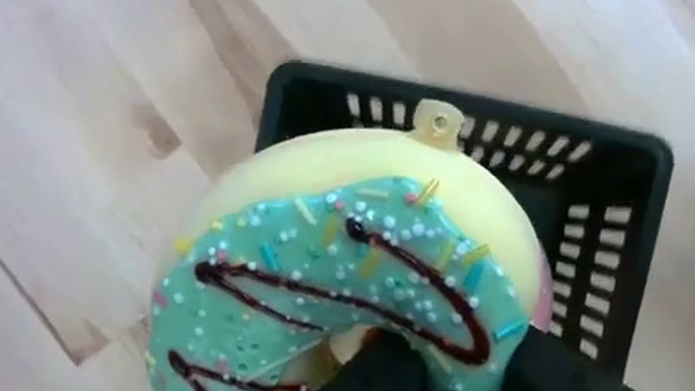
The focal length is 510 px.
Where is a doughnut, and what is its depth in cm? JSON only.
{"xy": [356, 234], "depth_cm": 7.6}
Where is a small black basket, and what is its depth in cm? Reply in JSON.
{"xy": [582, 168], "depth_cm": 16.5}
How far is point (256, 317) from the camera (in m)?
0.085
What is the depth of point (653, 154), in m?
0.138
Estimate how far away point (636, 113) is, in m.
0.190
